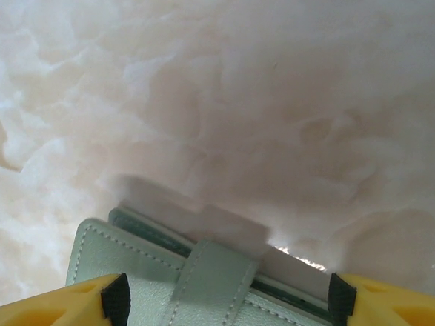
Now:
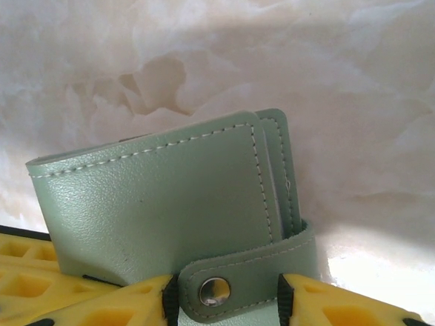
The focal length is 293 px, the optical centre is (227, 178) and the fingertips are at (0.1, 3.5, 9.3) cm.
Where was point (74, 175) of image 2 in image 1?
out of view
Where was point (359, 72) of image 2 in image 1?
[142, 122]
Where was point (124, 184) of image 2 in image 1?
out of view
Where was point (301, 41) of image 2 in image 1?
[91, 96]
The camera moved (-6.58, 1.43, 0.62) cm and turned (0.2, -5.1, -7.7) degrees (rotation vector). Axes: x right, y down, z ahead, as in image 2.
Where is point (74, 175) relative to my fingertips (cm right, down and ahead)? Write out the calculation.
In image 1: out of view, so can't triangulate
Estimated depth ≈ 8.5 cm
Right of the camera = (x - centre x) * depth / focal length = (74 - 227) * 8.5 / 293 = -4.4 cm
Down from the camera = (y - centre y) * depth / focal length = (175 - 178) * 8.5 / 293 = -0.1 cm
From the fingertips = (right, down, depth) - fingertips = (-4.4, -0.1, 8.5) - (0.1, 3.5, 9.3) = (-4.5, -3.6, -0.8) cm
Would closing now pinch that exact spot? no
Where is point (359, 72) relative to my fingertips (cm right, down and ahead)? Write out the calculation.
In image 1: (142, 122)
Lens distortion: small
Corrected for the turn = (142, 122) rotated by (-0.2, 5.1, 7.7) degrees = (178, 115)
Disparity in x = 178 - 359 = -181 px
Pixels from centre = 178 - 227 = -49 px
Depth = (focal length * move right - pixels from centre * move ahead) / disparity = (293 * (-6.58) - (-49) * 0.62) / (-181) = (-1927.94 - (-30.38)) / (-181) = -1897.56 / (-181) = 10.5 cm
Right of the camera = (x - centre x) * depth / focal length = (359 - 227) * 10.5 / 293 = 4.7 cm
Down from the camera = (y - centre y) * depth / focal length = (72 - 178) * 10.5 / 293 = -3.8 cm
From the fingertips = (right, down, depth) - fingertips = (4.7, -3.8, 10.5) - (0.1, 3.5, 9.3) = (4.6, -7.3, 1.2) cm
Would closing now pinch that exact spot? no
